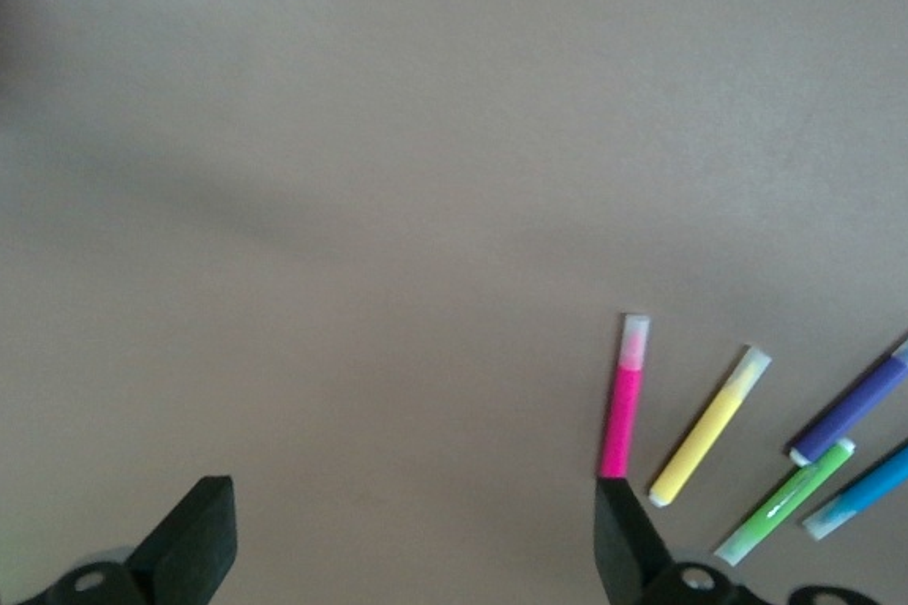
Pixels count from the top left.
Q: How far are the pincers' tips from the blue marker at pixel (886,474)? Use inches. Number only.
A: 17.0
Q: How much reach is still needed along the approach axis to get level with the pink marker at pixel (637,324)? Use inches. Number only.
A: 9.4
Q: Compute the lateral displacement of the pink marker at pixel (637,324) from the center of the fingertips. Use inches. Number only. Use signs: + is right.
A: 5.1
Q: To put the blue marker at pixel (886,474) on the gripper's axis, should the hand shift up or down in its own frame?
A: down
